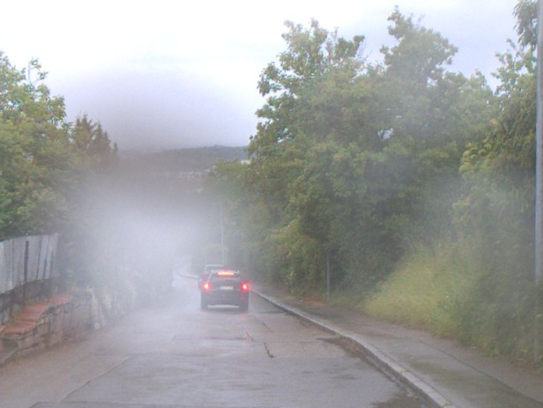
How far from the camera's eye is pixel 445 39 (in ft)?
115

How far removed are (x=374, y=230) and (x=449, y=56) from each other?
18.7 ft

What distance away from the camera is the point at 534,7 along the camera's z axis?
17320 mm

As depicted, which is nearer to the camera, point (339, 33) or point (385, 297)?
point (385, 297)

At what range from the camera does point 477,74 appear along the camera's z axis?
143 ft

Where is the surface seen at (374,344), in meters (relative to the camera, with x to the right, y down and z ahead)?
(1.86, 2.43, 21.71)

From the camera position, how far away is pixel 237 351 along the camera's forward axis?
21.9m

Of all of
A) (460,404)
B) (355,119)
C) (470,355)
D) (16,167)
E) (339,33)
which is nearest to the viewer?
(460,404)

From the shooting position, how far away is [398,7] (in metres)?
35.3

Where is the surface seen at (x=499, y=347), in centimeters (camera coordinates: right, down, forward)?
(339, 203, 1772)

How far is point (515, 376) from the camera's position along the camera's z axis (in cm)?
1475

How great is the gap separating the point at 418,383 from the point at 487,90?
29.4m

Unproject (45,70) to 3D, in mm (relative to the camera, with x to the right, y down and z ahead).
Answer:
(-7463, -4189, 40067)

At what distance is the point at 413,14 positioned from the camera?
3410 cm

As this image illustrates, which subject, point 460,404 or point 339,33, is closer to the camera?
point 460,404

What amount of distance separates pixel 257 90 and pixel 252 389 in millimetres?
29771

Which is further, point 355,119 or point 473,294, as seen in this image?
point 355,119

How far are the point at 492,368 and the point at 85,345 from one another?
9.29 metres

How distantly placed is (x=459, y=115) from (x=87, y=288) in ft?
44.3

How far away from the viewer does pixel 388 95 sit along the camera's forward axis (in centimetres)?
3352

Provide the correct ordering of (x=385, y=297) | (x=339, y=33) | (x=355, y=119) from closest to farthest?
(x=385, y=297) < (x=355, y=119) < (x=339, y=33)

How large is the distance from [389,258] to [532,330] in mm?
17413

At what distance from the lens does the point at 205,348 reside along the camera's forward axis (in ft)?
74.4
